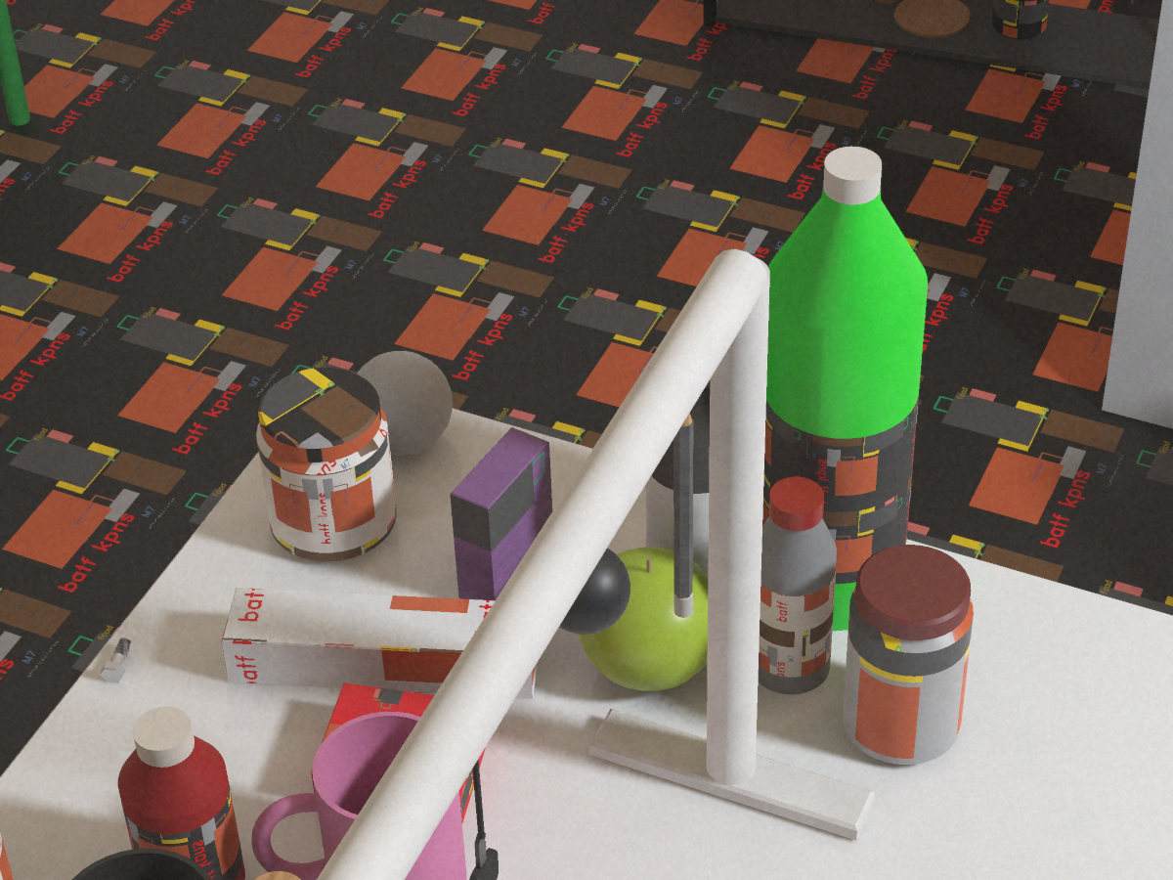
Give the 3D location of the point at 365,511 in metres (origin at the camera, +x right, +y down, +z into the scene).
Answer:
(-0.134, 0.044, 1.553)

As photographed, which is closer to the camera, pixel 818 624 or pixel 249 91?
pixel 818 624

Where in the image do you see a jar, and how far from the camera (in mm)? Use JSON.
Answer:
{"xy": [325, 464], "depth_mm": 1521}

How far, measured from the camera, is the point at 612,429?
3.610ft

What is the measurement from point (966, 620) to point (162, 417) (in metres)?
1.720

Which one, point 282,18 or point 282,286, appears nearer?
point 282,286

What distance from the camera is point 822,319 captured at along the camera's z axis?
1369 mm

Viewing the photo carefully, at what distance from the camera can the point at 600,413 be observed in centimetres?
294.4

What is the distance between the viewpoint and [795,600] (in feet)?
4.708

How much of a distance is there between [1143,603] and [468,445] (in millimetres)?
1251

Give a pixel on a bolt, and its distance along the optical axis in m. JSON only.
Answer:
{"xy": [116, 662], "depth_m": 1.503}

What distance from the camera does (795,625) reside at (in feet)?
4.752

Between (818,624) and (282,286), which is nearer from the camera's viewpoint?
(818,624)

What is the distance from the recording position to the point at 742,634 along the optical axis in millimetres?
1342

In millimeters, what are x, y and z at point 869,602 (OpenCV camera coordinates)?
(152, 88, 1378)

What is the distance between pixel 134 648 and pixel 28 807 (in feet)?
0.419

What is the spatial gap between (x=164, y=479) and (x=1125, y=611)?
1568mm

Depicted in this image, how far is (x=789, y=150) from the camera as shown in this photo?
331.0cm

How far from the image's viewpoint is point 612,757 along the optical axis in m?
1.448
